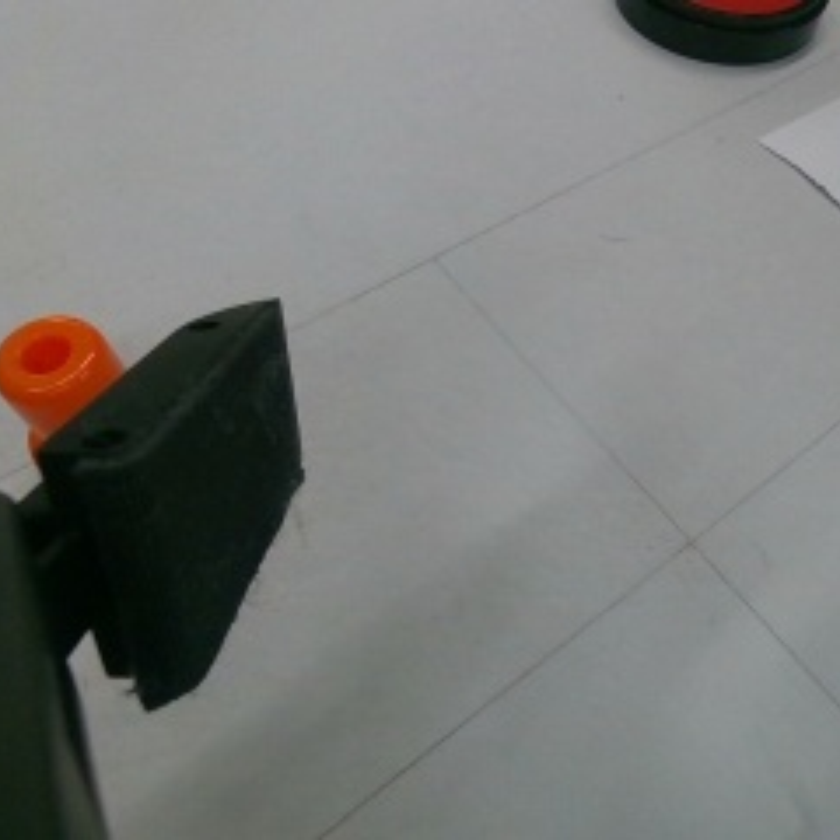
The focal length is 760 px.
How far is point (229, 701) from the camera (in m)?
0.129
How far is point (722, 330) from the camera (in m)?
0.181
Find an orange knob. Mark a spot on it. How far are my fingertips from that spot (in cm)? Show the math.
Where the fingertips would meet: at (562, 387), depth ≈ 10.8 cm
Orange knob: at (57, 365), depth ≈ 12.7 cm
Forward = object depth - fingertip depth = 12.7 - 10.8 = 1.9 cm
Right of the fingertips ≈ -8.4 cm
Down from the fingertips ≈ -0.5 cm
Total distance = sqrt(forward^2 + right^2 + down^2) = sqrt(1.9^2 + (-8.4)^2 + (-0.5)^2) = 8.6 cm
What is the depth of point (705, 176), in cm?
20.8
